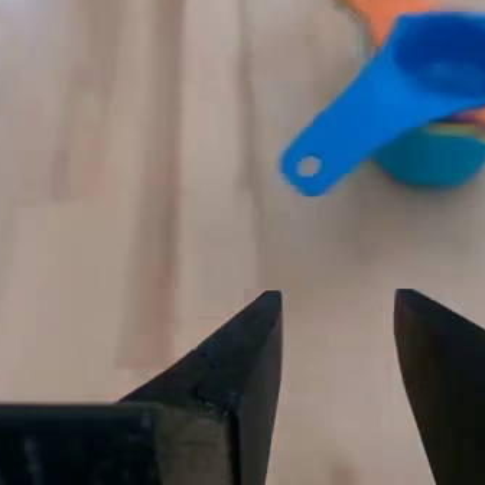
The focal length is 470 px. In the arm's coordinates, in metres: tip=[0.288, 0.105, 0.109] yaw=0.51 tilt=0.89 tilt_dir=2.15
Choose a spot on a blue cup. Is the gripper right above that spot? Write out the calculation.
Blue cup: at (448, 61)
Spot straight below the gripper: (335, 399)
Error right in the image: about 0.067 m
Error up in the image: about 0.165 m
Image right, in the arm's axes = (cos(yaw), sin(yaw)) = (cos(0.51), sin(0.51)) = (0.873, 0.488)
Image up, in the arm's axes = (-sin(yaw), cos(yaw)) = (-0.488, 0.873)
Move = error right * image right + error up * image up = 0.067 * (0.873, 0.488) + 0.165 * (-0.488, 0.873) = (-0.022, 0.177) m
Target = tip + move = (0.288, 0.105) + (-0.022, 0.177) = (0.266, 0.282) m
Length of the move = sqrt((-0.022)^2 + 0.177^2) = 0.178 m
Lined up (within 0.02 m)? 0.178 >= 0.02, so no
